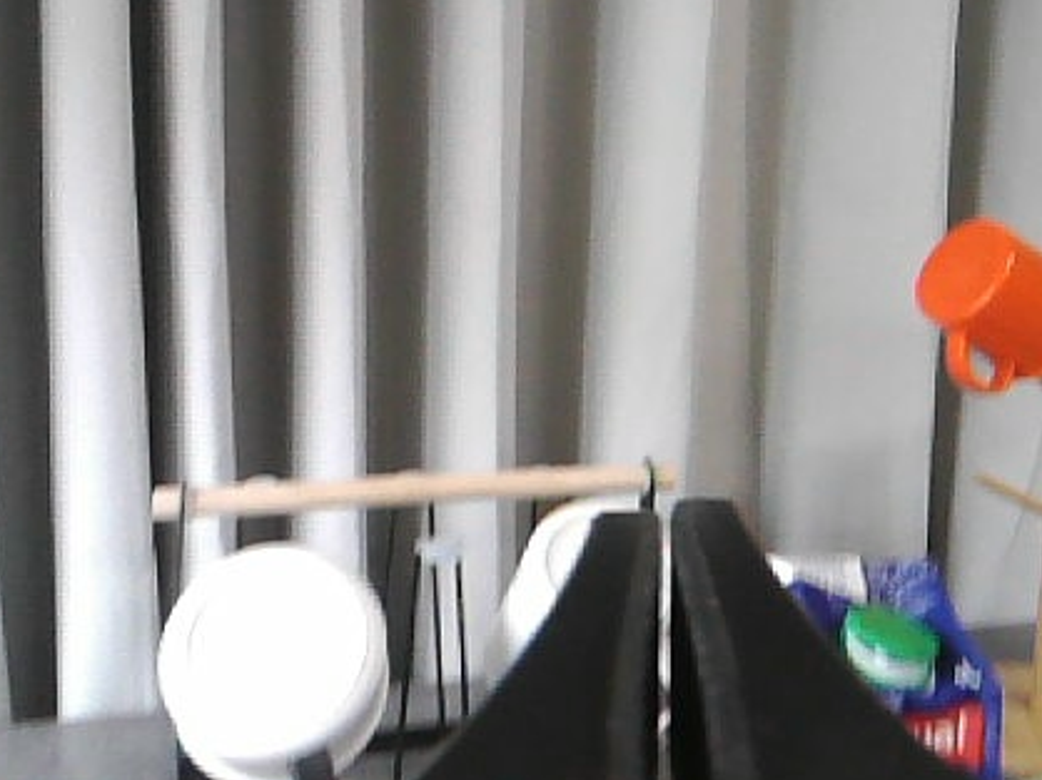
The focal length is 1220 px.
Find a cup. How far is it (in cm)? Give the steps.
Location: (1010, 305)
Opposite edges: (960, 381), (1035, 249)
Size in the image = sqrt((1035 - 960)^2 + (381 - 249)^2) = 152 px
Physical size ≈ 8.0 cm
Depth = focal length * physical size / size in the image = 1220 * 8.0 / 152 = 64.2 cm
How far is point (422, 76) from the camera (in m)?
0.71
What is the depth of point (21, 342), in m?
0.67
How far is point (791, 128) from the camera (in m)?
0.79
